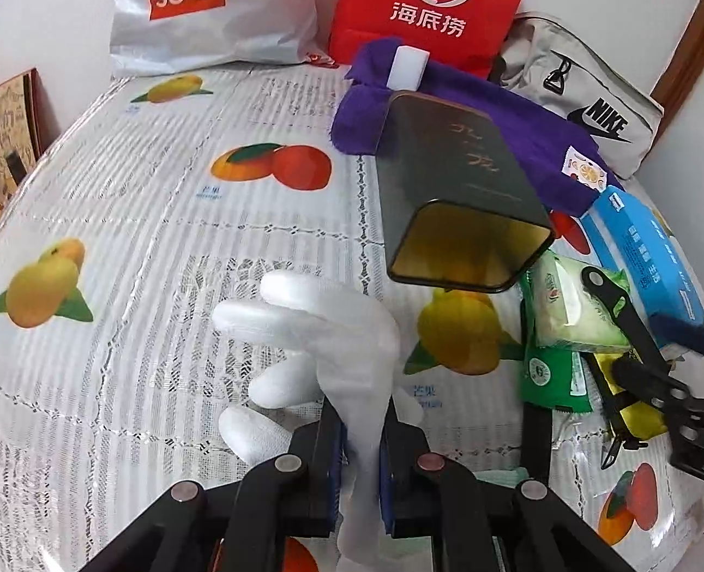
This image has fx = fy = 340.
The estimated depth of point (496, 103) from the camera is 37.3 cm.
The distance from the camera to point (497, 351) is 17.0 cm.
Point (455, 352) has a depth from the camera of 16.4 cm.
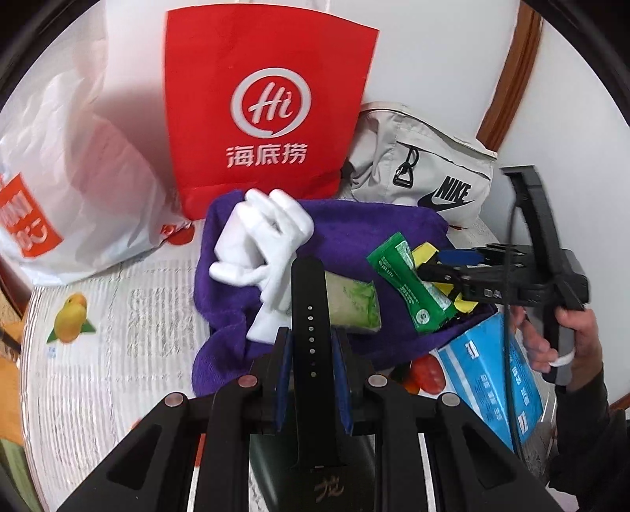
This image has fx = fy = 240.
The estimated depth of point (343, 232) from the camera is 32.5 cm.
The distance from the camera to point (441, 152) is 30.5 cm.
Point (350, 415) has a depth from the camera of 6.7 cm.
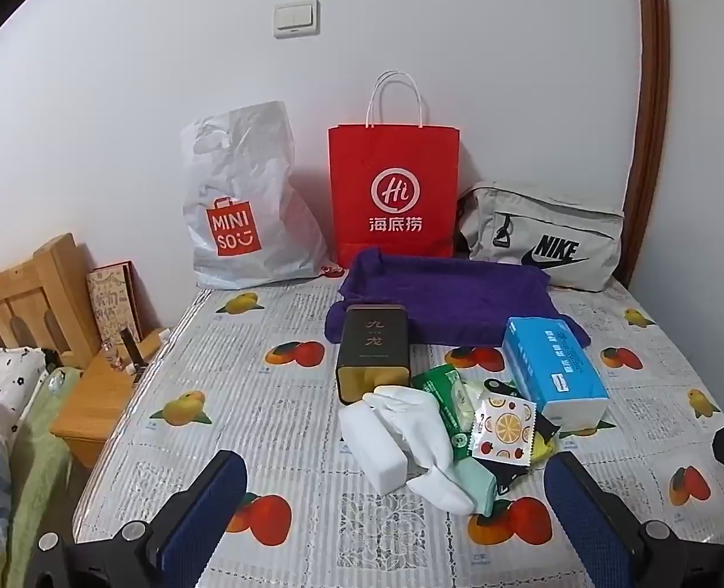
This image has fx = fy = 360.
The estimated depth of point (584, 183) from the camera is 70.5 cm.
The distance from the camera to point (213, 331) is 53.2 cm.
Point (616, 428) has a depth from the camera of 32.8 cm.
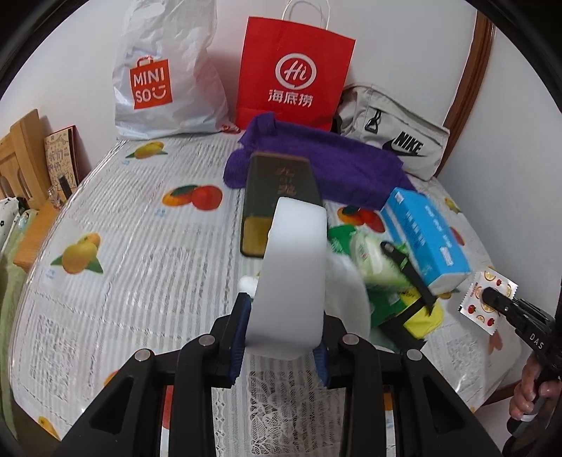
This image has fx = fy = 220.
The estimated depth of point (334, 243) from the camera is 23.2 cm.
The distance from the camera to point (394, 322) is 17.8 cm.
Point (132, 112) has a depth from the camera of 28.8 cm.
